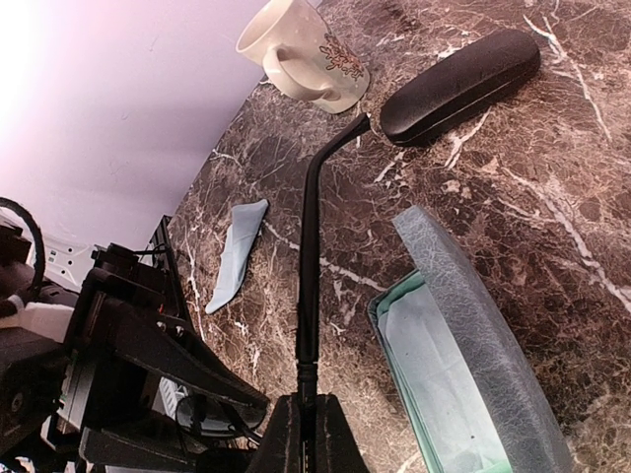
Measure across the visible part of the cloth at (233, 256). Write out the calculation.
Real span ≈ 14.5 cm
Edges: (215, 311), (251, 204)
Span in the image = √((251 - 215)² + (311 - 204)²) = 113 px
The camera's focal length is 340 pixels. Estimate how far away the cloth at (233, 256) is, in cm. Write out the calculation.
Distance from the camera = focal length · real span / span in the image = 340 · 14.5 / 113 = 43.6 cm
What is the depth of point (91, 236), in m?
0.701
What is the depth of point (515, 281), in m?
0.191
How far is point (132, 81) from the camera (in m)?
0.539
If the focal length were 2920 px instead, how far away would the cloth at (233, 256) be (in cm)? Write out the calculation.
Distance from the camera = focal length · real span / span in the image = 2920 · 14.5 / 113 = 374.7 cm
